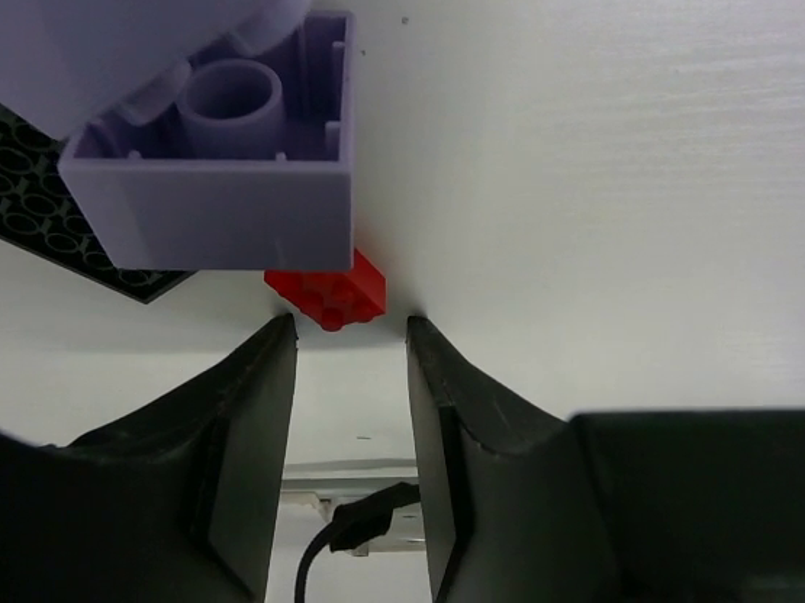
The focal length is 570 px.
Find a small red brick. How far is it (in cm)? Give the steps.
Pixel: (329, 293)
Edges: (292, 303), (385, 281)
Apparent size = sqrt((385 - 292)^2 + (303 - 281)^2) = 96 px
True size ≈ 2.1 cm
Depth = focal length * true size / apparent size = 570 * 2.1 / 96 = 12.5 cm
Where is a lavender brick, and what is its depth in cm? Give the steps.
Pixel: (216, 183)
Edges: (68, 141), (353, 141)
Apparent size = 353 - 68 = 285 px
True size ≈ 3.2 cm
Depth = focal length * true size / apparent size = 570 * 3.2 / 285 = 6.4 cm
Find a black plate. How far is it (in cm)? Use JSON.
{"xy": [28, 203], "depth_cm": 10.8}
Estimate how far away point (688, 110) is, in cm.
9.2
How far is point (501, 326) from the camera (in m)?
0.15
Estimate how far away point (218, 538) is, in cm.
7.8
